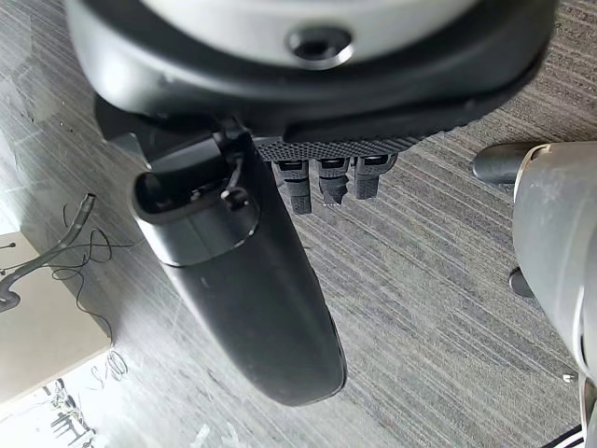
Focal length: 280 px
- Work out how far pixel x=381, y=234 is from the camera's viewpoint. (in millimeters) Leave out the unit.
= 588
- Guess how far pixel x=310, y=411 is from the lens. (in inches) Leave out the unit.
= 32.0
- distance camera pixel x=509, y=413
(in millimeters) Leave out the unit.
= 556
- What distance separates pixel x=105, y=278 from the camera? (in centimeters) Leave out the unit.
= 114.6
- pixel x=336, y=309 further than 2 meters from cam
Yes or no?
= no
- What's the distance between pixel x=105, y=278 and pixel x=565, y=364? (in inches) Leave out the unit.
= 55.7
